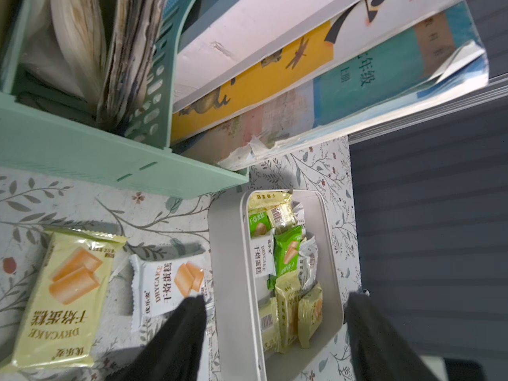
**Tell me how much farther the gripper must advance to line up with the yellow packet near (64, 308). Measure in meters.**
Roughly 0.052 m ahead of the tips.

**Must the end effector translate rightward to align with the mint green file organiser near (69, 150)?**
no

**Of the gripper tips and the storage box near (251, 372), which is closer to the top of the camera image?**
The gripper tips are closer to the top edge than the storage box near (251, 372).

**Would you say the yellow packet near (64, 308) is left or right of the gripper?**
For the yellow packet near (64, 308), it's left.

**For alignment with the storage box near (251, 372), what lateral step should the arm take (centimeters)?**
2.0 cm left, more or less.

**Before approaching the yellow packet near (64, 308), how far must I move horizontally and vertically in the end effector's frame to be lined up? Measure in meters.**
It's 0.137 m left and 0.074 m down.

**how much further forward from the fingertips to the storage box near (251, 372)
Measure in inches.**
2.9 in.

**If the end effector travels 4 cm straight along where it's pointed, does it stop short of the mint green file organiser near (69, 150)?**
yes

